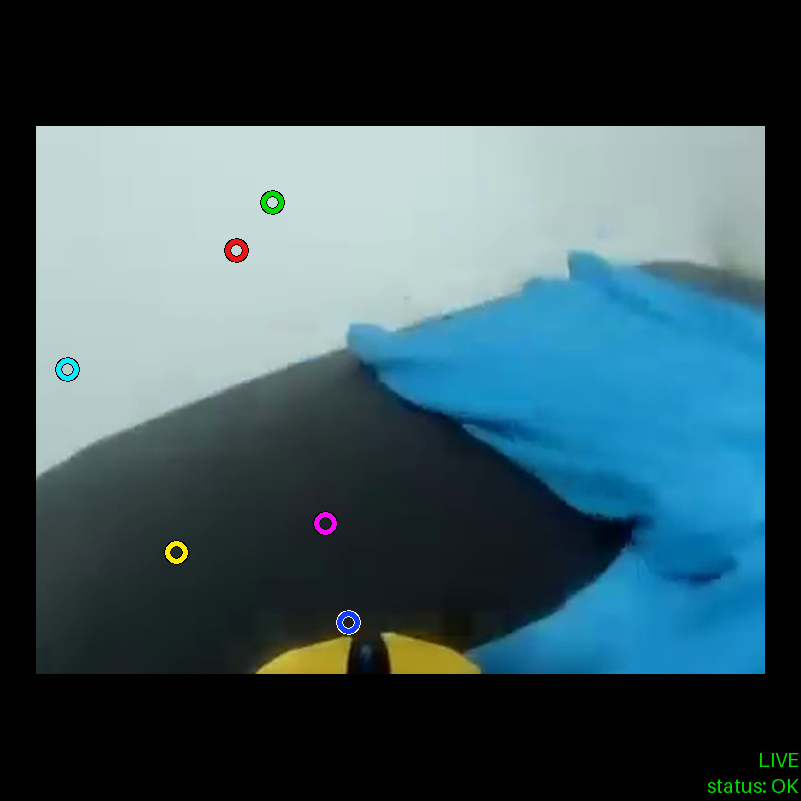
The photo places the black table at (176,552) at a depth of 19.3 cm.
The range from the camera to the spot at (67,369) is 43.1 cm.
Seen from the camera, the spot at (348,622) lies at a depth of 13.1 cm.
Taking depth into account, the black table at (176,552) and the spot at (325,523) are 9.2 cm apart.
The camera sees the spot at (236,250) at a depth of 45.4 cm.
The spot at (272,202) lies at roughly 44.5 cm from the camera.
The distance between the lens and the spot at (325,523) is 19.1 cm.
